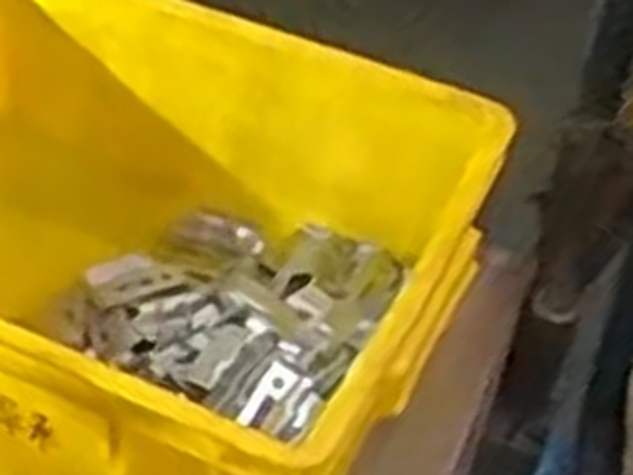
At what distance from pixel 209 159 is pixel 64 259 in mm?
109

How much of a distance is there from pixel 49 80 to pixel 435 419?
315 millimetres

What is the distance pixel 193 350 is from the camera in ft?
2.497

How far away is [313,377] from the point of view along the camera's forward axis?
73.8 cm

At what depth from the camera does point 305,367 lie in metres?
0.746

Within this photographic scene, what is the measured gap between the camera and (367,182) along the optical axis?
2.816ft

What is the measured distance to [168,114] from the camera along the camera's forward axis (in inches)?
35.11

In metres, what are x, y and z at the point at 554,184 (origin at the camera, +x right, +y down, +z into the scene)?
(0.156, -0.035, 1.037)

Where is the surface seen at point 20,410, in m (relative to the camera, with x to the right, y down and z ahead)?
(-0.141, 0.083, 0.712)

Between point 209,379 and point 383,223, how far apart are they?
6.93 inches

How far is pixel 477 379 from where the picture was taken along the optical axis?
92.5 cm

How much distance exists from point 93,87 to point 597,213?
0.353 meters

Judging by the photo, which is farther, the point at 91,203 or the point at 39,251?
the point at 91,203

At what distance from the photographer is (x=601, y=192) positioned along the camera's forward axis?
40.79 inches

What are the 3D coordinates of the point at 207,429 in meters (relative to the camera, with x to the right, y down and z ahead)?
(-0.046, 0.081, 0.638)

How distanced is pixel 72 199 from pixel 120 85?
0.095 m

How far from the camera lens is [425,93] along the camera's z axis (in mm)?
812

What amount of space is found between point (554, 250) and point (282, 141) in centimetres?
28.3

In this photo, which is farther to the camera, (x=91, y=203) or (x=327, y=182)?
(x=91, y=203)

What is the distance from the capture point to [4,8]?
898mm
